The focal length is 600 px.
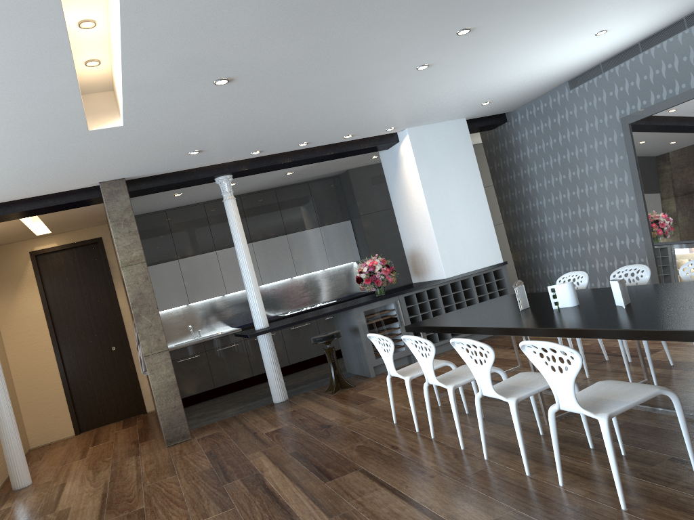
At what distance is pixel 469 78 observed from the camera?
6.26 metres

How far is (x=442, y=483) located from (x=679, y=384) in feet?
6.51

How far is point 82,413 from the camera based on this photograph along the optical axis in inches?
355

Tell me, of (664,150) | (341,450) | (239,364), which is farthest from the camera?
(239,364)

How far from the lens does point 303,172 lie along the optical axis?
928 centimetres

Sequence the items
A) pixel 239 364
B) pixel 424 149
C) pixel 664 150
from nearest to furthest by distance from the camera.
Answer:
pixel 664 150
pixel 424 149
pixel 239 364

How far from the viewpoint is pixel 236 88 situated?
4715 mm

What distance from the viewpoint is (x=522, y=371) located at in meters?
5.87

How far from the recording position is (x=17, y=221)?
751 cm

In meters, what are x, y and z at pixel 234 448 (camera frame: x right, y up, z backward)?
(-1.08, -1.81, -5.77)

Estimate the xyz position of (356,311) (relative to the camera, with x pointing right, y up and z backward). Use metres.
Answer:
(0.12, -0.64, -7.52)

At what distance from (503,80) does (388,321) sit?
10.5 feet

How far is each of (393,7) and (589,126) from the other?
4.43m

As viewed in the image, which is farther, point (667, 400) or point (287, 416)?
point (287, 416)

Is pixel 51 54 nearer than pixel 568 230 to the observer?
Yes

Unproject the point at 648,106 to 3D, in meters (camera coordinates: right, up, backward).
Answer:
(3.31, 1.68, -6.59)

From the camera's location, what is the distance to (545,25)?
5140 millimetres

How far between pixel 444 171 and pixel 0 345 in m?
6.66

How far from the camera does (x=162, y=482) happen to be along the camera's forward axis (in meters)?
5.25

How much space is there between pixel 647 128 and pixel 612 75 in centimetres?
80

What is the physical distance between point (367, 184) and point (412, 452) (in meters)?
6.40

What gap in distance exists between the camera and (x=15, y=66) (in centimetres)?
341

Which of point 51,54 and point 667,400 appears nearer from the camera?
point 51,54
